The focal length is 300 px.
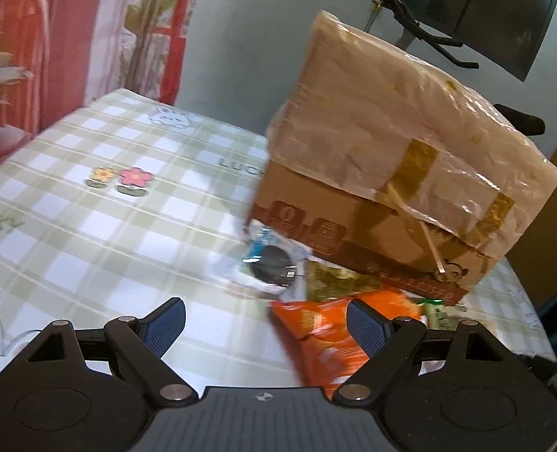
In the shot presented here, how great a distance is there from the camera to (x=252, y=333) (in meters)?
0.234

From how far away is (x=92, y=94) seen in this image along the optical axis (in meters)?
0.458

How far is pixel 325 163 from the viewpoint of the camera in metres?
0.255

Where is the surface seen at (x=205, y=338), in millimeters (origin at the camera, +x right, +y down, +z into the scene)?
(-56, 86, 216)

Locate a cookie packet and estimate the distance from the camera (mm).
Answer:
(271, 265), 269 mm

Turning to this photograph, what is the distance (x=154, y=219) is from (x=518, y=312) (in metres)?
0.582

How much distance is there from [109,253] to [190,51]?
1.029 metres

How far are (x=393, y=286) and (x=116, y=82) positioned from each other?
2.047 feet

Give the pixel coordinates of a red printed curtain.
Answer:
(6, 58)

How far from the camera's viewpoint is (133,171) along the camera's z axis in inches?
12.96

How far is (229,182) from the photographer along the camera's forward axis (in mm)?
376

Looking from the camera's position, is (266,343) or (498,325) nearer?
(266,343)

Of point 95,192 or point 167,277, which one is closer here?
point 167,277

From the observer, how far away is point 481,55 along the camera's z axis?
1033mm

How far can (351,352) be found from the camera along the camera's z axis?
18.2cm

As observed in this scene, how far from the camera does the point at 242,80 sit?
1.233m

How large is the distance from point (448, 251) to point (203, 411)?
0.306 metres

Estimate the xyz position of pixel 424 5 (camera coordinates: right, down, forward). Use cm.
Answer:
(87.3, -129.5, 126.7)

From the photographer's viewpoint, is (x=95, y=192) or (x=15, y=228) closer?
(x=15, y=228)

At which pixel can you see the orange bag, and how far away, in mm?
[323,338], 199 mm
